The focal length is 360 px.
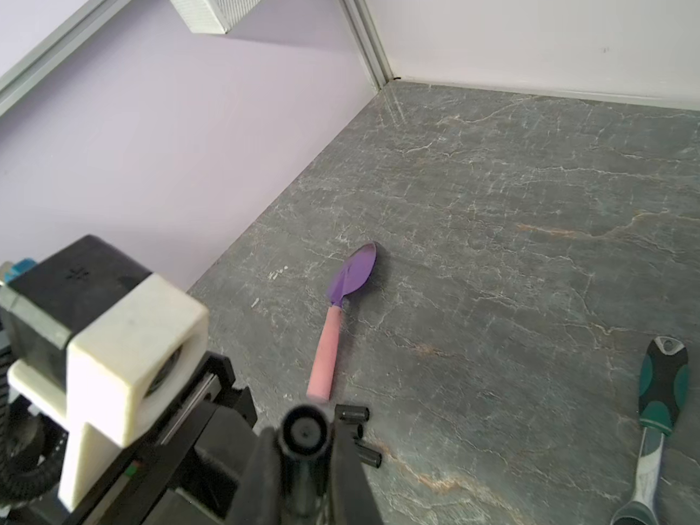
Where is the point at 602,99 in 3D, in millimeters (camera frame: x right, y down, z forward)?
(305, -189, 488)

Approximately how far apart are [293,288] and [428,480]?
284 millimetres

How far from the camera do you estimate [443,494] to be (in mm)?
324

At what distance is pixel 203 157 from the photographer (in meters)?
0.59

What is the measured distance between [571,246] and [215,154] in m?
0.52

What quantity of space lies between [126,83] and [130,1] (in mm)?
103

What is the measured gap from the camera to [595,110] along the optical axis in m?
0.48

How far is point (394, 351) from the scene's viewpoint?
0.41 metres

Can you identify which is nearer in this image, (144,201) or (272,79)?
(144,201)

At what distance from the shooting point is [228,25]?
0.42 metres

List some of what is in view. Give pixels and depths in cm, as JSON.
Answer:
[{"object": "purple trowel", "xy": [337, 315], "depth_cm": 44.0}, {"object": "green-handled ratchet wrench", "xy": [652, 445], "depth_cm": 29.2}]

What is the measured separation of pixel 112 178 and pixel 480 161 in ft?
1.80

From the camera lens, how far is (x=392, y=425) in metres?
0.37

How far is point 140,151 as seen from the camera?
53.4 cm

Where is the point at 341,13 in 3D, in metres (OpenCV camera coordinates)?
(-0.018, -0.427, 0.651)

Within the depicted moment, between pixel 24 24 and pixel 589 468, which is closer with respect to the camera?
pixel 589 468

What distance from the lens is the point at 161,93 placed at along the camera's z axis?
522 mm

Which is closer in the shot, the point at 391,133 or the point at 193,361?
the point at 193,361
